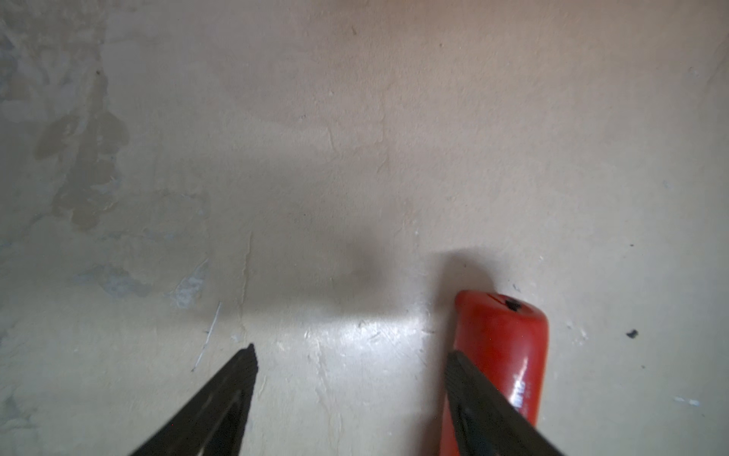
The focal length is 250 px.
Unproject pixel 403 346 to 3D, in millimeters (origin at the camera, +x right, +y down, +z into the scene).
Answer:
(26, 62, 136)

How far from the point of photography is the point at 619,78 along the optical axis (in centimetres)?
12.6

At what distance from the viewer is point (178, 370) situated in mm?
136

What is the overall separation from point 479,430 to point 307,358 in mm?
87

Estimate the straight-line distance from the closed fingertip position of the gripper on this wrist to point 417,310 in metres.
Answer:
0.05

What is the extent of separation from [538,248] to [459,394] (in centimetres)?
8.5

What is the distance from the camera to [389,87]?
4.95 inches

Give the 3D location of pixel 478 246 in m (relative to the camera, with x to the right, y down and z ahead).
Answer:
(0.065, 0.012, 0.132)

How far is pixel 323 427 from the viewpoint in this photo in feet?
0.46

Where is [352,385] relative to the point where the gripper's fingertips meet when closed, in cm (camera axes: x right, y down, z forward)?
(-0.1, 3.2, 4.2)

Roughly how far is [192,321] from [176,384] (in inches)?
1.34

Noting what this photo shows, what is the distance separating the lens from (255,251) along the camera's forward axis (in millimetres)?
131

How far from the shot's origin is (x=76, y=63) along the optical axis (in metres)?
0.12

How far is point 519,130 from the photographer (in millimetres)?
128

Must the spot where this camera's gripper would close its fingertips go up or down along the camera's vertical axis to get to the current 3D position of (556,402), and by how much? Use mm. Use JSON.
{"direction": "down", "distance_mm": 42}

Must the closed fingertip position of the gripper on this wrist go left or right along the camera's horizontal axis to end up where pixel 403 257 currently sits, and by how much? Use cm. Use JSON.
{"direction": "right", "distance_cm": 2.5}

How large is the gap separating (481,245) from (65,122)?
217 millimetres

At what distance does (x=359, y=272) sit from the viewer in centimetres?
13.2

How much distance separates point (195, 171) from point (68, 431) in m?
0.15

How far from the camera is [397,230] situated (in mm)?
131

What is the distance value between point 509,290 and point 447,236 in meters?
0.04

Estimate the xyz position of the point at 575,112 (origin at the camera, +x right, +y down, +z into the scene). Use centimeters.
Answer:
(11.1, -5.1, 12.7)
